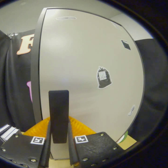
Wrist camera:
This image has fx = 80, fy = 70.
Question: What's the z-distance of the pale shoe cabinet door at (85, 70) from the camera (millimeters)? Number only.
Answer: 153

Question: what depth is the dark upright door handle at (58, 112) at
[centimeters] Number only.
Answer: 9.8

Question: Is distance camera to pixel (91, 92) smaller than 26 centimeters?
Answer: Yep.

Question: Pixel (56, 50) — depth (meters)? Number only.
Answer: 0.133

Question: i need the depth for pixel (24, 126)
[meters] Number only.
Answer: 0.532

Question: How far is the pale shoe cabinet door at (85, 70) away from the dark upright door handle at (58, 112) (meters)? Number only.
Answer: 0.103

